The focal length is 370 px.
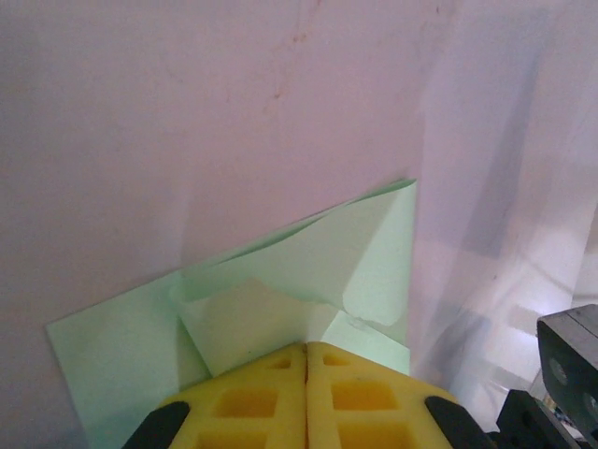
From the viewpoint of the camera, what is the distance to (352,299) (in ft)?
0.343

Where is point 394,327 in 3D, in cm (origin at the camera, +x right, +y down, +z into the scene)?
(3.3, 3.6, 12.7)

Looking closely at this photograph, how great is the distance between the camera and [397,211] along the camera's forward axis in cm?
11.0

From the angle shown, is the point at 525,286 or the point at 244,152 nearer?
the point at 244,152

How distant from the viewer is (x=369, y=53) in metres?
0.086

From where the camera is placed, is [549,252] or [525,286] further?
[549,252]

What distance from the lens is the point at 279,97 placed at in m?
0.071

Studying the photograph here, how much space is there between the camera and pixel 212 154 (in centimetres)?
6.3

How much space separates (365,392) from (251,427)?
0.96 inches

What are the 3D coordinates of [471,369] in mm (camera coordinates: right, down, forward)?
(103, 87, 218)

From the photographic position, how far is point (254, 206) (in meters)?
0.072

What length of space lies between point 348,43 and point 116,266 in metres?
0.065

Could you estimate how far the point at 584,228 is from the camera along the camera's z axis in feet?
1.465

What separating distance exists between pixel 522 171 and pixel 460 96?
0.102 meters

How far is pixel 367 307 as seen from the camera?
0.365ft

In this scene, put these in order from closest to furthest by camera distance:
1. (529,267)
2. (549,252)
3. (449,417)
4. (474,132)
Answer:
(449,417) → (474,132) → (529,267) → (549,252)

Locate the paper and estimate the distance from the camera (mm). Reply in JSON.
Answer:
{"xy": [307, 262], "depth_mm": 87}
